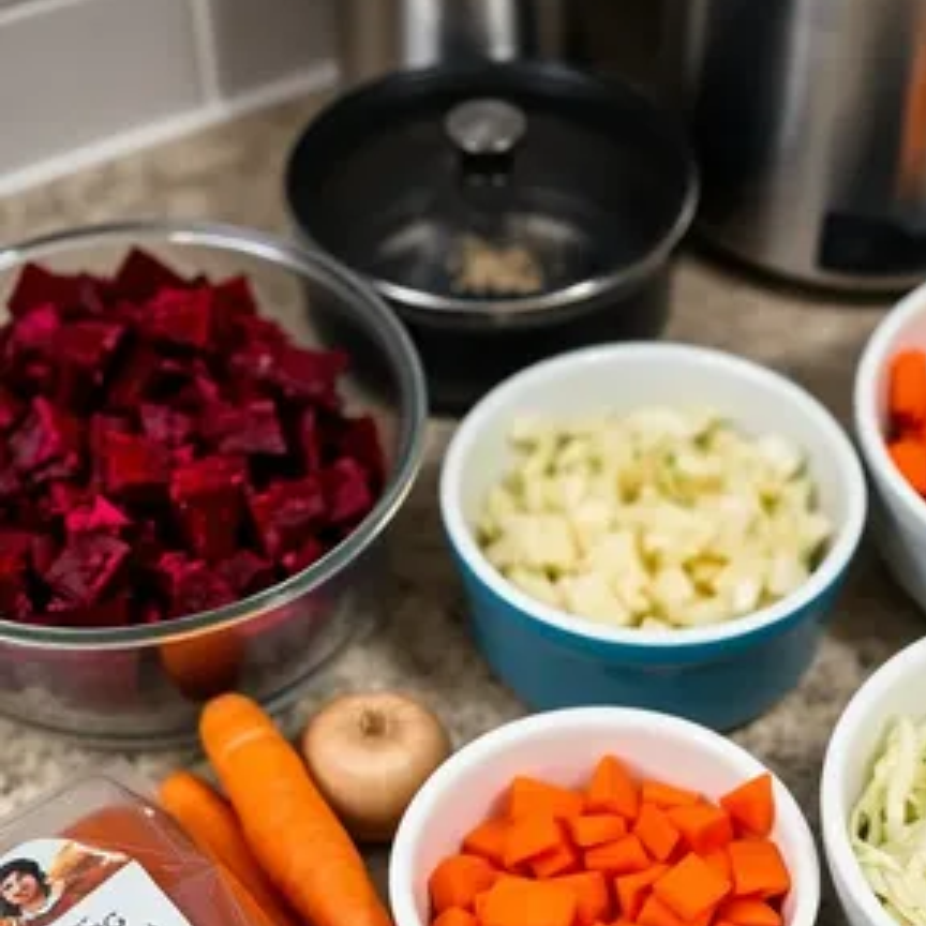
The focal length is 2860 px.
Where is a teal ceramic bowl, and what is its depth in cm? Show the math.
Pixel: (651, 657)
Endpoints: (570, 355), (728, 728)
Size in the image = √((728 − 570)² + (728 − 355)²) = 405 px
Actual size ≈ 14.2 cm
Depth = focal length × actual size ÷ size in the image = 2860 × 14.2 ÷ 405 = 100.3 cm
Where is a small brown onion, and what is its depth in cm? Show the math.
Pixel: (374, 757)
Endpoints: (348, 831), (393, 692)
Size in the image = √((393 − 348)² + (831 − 692)²) = 146 px
Actual size ≈ 4.9 cm
Depth = focal length × actual size ÷ size in the image = 2860 × 4.9 ÷ 146 = 96.0 cm
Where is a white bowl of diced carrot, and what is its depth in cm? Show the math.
Pixel: (602, 905)
Endpoints: (397, 924), (818, 889)
Size in the image = √((818 − 397)² + (924 − 889)²) = 422 px
Actual size ≈ 13.4 cm
Depth = focal length × actual size ÷ size in the image = 2860 × 13.4 ÷ 422 = 90.8 cm
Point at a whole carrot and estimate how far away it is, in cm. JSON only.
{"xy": [310, 856], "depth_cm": 94.1}
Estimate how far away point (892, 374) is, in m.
1.063
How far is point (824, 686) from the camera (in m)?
1.046
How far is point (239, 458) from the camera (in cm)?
99.8
